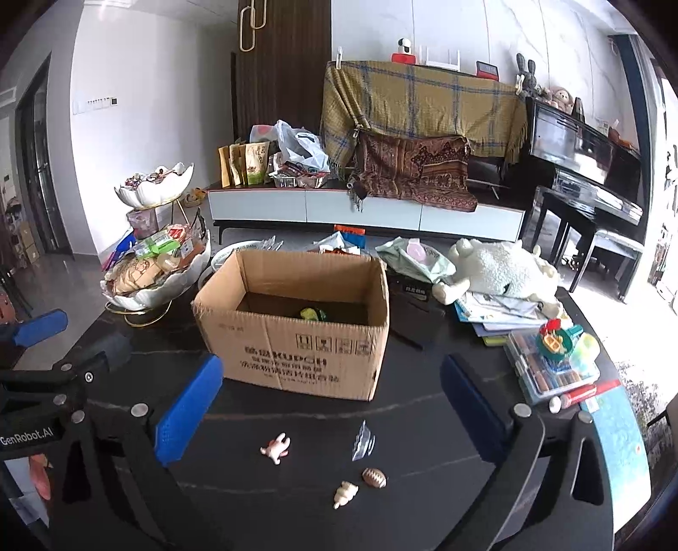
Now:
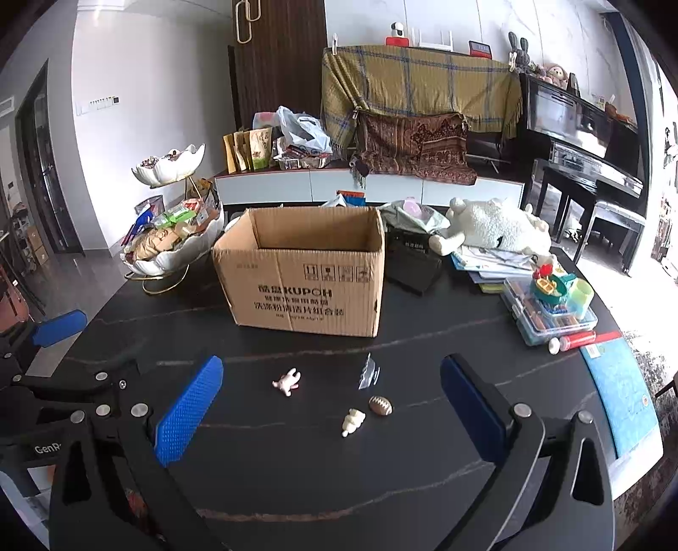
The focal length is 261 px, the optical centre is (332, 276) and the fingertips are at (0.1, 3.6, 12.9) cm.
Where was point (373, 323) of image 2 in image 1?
[369, 389]
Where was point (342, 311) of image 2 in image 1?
[337, 378]
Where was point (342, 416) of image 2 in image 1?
[334, 489]
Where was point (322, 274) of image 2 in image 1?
[316, 344]
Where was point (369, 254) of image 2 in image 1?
[372, 329]
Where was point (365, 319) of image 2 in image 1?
[362, 386]
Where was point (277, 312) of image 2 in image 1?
[265, 372]
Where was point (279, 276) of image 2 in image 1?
[268, 341]
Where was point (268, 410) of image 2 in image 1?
[256, 476]
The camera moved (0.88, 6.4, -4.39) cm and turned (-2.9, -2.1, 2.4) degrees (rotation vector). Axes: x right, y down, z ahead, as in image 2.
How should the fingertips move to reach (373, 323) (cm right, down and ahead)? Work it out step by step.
Same point in image 1: (369, 389)
Lens distortion: too large to triangulate
Estimated depth ≈ 37.0 cm
Right of the camera ≈ 5.9 cm
Down from the camera ≈ 6.8 cm
From the fingertips = (right, down, depth) − fingertips = (5.9, 6.8, 37.0) − (0.1, 3.6, 12.9) = (5.8, 3.2, 24.1) cm
Between the fingers? no
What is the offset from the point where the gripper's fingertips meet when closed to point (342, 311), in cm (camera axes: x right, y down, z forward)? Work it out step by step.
Same point in image 1: (337, 378)
Lens distortion: too large to triangulate
Estimated depth ≈ 36.1 cm
Right of the camera = (x − centre x) × depth / focal length = (342 − 332) × 36.1 / 261 = 1.4 cm
Down from the camera = (y − centre y) × depth / focal length = (311 − 276) × 36.1 / 261 = 4.8 cm
From the fingertips = (right, down, depth) − fingertips = (1.4, 4.8, 36.1) − (0.1, 3.6, 12.9) = (1.3, 1.2, 23.2) cm
Between the fingers? no
